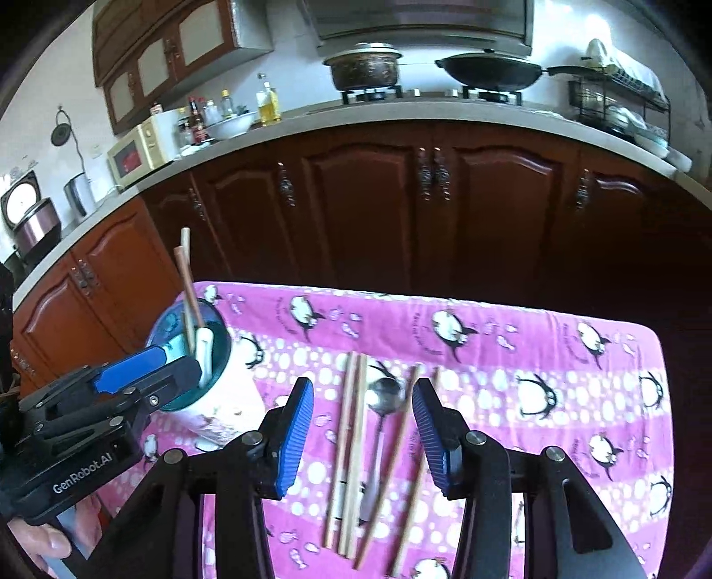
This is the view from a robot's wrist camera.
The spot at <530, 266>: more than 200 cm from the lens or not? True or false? false
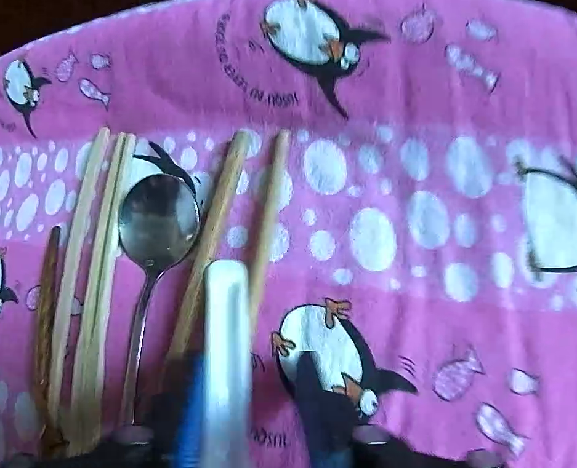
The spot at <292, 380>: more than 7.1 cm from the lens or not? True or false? true
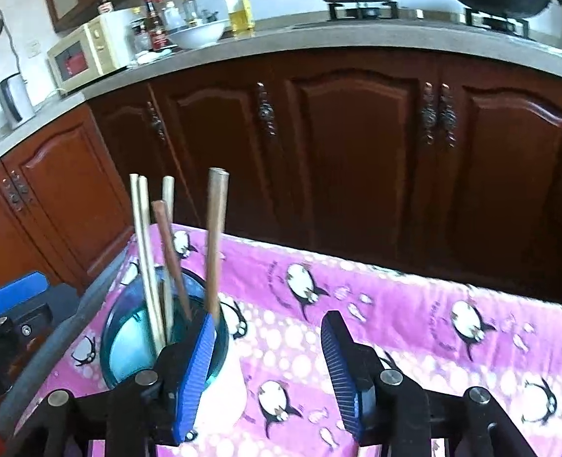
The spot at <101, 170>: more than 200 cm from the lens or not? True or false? false
